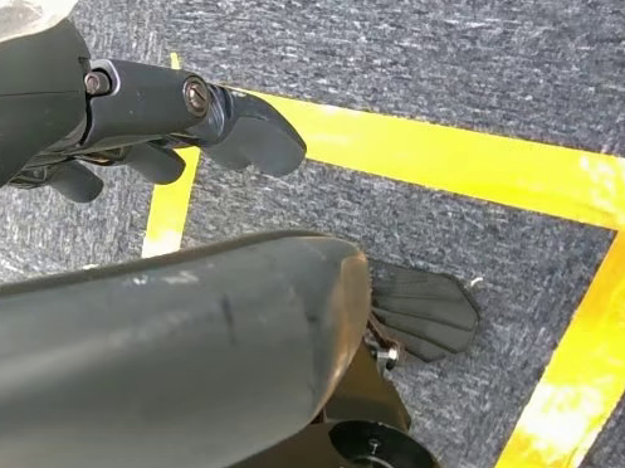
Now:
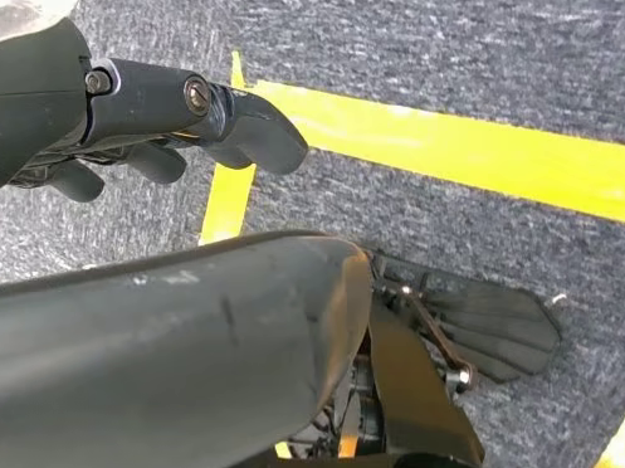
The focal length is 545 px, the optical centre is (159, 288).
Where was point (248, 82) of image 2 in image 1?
hidden
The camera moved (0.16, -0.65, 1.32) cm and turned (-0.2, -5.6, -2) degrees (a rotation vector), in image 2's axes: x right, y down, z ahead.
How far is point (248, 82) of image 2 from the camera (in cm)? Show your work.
Same point in image 1: hidden, so can't triangulate
Estimated depth ≈ 67.9 cm
